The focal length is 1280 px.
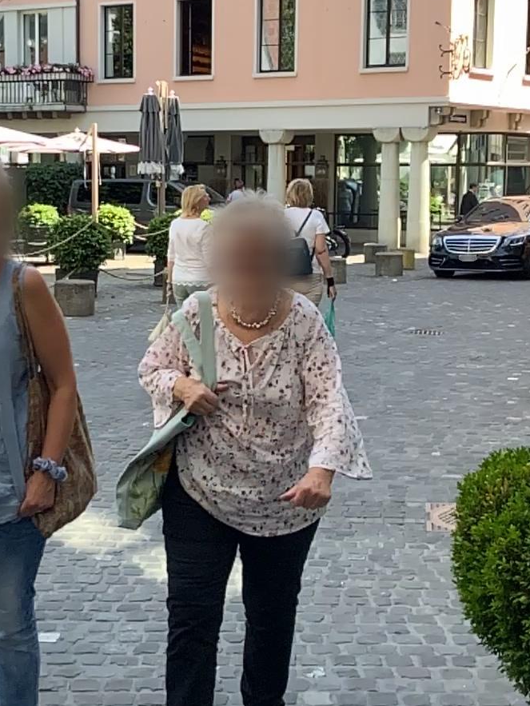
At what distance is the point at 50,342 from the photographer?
3.22m

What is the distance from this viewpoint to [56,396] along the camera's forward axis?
3.19 metres

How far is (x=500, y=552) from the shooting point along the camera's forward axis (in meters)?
2.36

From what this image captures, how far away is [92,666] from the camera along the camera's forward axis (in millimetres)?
4206

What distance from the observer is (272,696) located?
11.6ft

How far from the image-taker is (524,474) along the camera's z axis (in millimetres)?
2435

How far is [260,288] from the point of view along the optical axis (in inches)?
131

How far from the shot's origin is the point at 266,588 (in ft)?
11.3

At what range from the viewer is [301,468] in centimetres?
339
